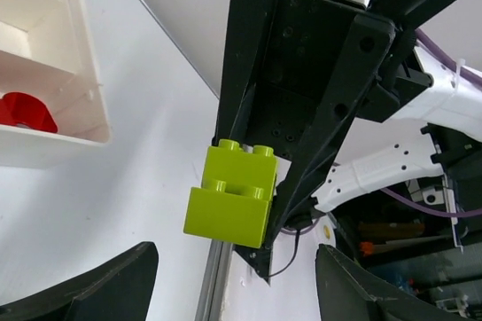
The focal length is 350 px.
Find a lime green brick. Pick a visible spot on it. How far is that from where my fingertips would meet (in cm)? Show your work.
Where the fingertips would meet: pixel (230, 252), depth ≈ 14.9 cm
Lime green brick: pixel (229, 207), depth ≈ 14.1 cm
Forward = object depth - fingertip depth = 14.1 - 14.9 = -0.8 cm
Right of the fingertips ≈ 0.0 cm
Down from the fingertips ≈ -1.9 cm
Distance = √(forward² + right² + down²) = √((-0.8)² + 0.0² + (-1.9)²) = 2.1 cm
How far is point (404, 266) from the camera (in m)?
4.46
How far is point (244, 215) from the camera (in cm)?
14.1
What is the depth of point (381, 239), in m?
4.42
